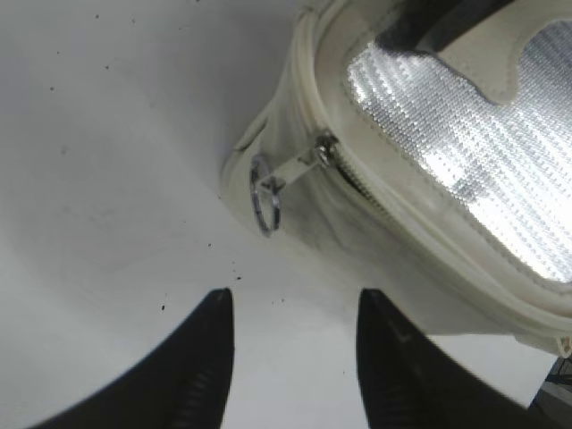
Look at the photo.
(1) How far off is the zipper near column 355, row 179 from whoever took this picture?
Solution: 131 mm.
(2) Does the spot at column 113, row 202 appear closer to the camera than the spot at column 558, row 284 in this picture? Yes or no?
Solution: No.
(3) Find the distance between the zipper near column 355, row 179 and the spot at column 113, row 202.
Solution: 167 mm.
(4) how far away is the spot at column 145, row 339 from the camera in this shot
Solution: 240 mm.
